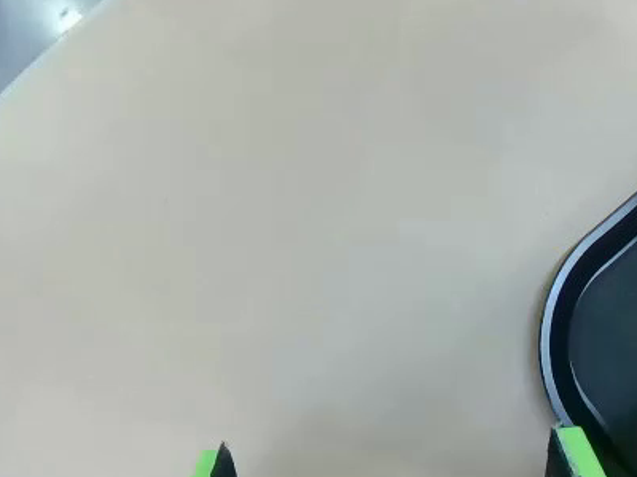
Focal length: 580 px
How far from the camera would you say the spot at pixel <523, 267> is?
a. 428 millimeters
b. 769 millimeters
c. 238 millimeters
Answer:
c
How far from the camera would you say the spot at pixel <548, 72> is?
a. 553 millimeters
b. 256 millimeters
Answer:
b
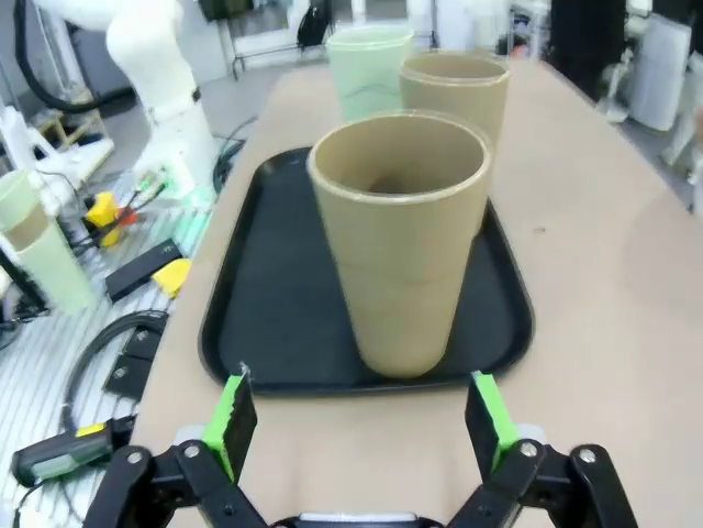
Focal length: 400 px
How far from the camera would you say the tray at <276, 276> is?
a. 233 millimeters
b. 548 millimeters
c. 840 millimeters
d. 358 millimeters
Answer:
d
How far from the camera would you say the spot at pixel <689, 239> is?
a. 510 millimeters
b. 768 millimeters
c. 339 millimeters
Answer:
c
